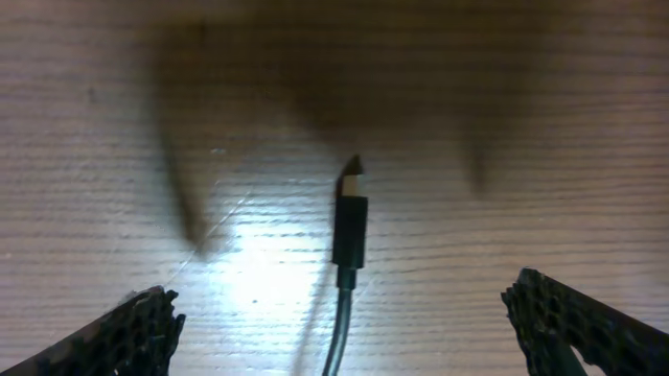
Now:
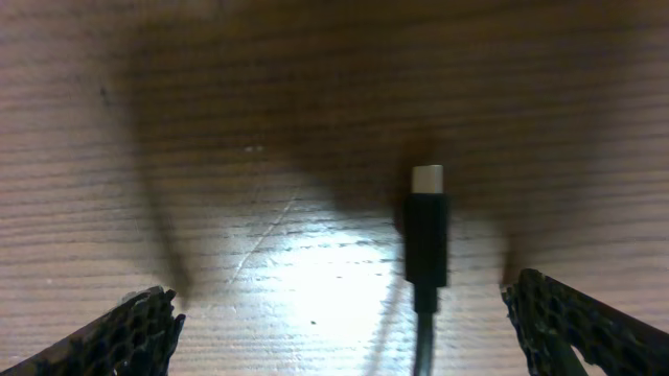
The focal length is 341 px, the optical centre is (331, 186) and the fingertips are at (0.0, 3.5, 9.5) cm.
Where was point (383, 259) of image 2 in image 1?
[316, 249]
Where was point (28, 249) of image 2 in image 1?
out of view
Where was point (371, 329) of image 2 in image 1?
[304, 308]
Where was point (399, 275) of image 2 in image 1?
[329, 262]
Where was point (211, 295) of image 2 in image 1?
[167, 274]
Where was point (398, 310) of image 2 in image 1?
[327, 293]
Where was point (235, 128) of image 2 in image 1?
[205, 133]
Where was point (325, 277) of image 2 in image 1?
[268, 262]
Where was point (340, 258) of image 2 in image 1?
[281, 246]
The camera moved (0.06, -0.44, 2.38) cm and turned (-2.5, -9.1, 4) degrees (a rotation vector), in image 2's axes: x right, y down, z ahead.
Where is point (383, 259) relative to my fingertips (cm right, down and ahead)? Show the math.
In image 1: (316, 249)
Lens distortion: small
With the camera's turn undone = (316, 249) rotated by (2.5, 9.1, -4) degrees = (374, 233)
Parallax in y = 233 - 259 = -26 px
Pixels from centre = 233 - 186 = 47 px
Depth = (focal length * move down - pixels from centre * move ahead) / parallax = (341 * (-0.44) - 47 * 2.38) / (-26) = (-150.04 - 111.86) / (-26) = -261.9 / (-26) = 10.1 cm
Right of the camera = (x - centre x) * depth / focal length = (383 - 331) * 10.1 / 341 = 1.5 cm
Down from the camera = (y - centre y) * depth / focal length = (259 - 186) * 10.1 / 341 = 2.2 cm
Offset = (right, down, depth) - fingertips = (1.5, 2.2, 10.1) - (0.0, 3.5, 9.5) = (1.5, -1.3, 0.6) cm
If I closed now, would that point be between the fingertips? maybe
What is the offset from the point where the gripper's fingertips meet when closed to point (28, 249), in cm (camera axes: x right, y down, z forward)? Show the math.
In image 1: out of view, so can't triangulate
Depth by eye ≈ 9.9 cm
Right of the camera = (x - centre x) * depth / focal length = (28 - 331) * 9.9 / 341 = -8.8 cm
Down from the camera = (y - centre y) * depth / focal length = (249 - 186) * 9.9 / 341 = 1.8 cm
Offset = (right, down, depth) - fingertips = (-8.8, 1.8, 9.9) - (0.0, 3.5, 9.5) = (-8.8, -1.7, 0.4) cm
If I closed now, would that point be between the fingertips? no
